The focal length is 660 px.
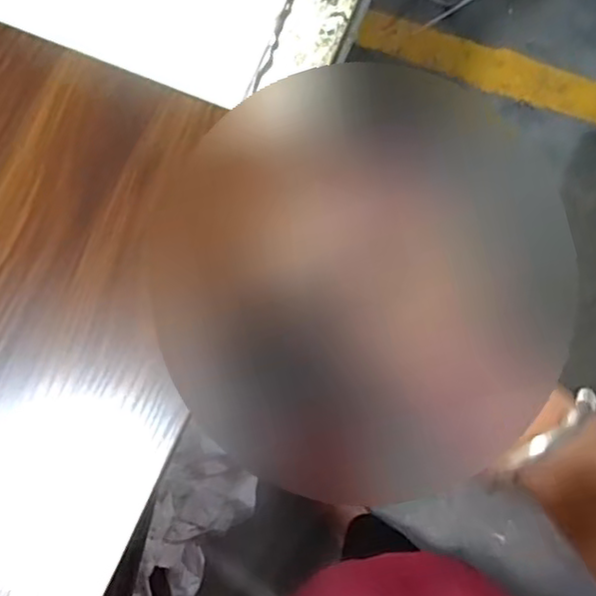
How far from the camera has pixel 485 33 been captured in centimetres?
172.0

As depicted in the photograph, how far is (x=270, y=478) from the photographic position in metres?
1.27

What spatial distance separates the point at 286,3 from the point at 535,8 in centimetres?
142.0

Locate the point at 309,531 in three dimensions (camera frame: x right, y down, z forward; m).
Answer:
(0.019, 0.440, 1.239)

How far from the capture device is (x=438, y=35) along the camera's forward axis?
1656 millimetres

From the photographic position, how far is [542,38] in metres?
1.74

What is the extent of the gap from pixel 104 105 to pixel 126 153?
0.03 meters

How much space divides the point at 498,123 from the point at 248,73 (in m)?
1.19

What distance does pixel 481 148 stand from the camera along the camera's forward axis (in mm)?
1521

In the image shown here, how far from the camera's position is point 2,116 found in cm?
33.7

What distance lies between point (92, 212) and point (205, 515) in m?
0.69

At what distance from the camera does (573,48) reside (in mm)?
1751

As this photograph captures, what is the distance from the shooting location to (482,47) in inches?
64.54

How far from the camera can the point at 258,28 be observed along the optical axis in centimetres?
50.2

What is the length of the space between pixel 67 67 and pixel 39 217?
0.09 m

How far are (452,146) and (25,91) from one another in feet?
4.18

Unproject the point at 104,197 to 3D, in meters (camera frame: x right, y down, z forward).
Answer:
(-0.099, -0.051, 0.329)

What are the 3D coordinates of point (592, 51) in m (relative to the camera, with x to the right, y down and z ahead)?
(0.721, -0.610, 1.757)
